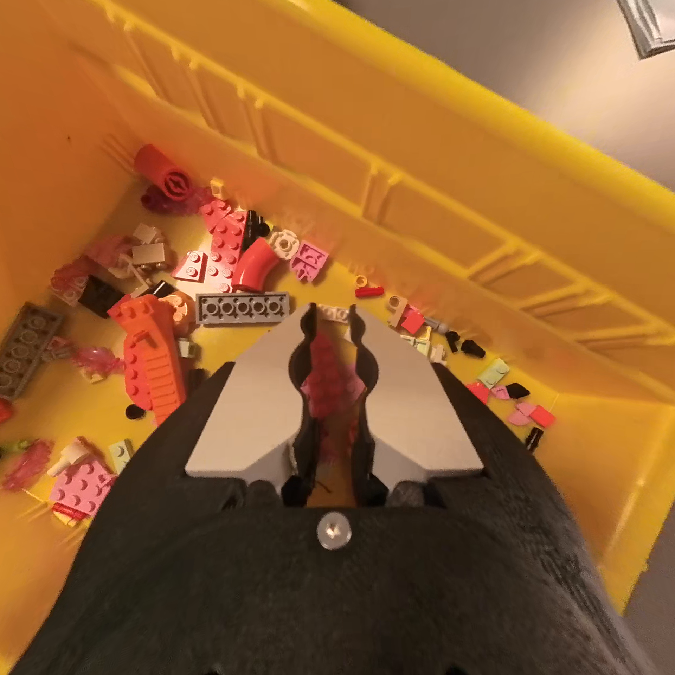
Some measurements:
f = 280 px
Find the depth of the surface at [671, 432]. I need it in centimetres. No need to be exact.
about 11 centimetres
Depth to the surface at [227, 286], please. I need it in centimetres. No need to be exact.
about 15 centimetres
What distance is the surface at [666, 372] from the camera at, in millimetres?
about 97 millimetres
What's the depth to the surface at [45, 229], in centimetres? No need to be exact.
about 13 centimetres
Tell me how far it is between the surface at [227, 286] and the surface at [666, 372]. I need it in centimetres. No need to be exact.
about 18 centimetres
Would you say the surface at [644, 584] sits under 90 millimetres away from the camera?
no
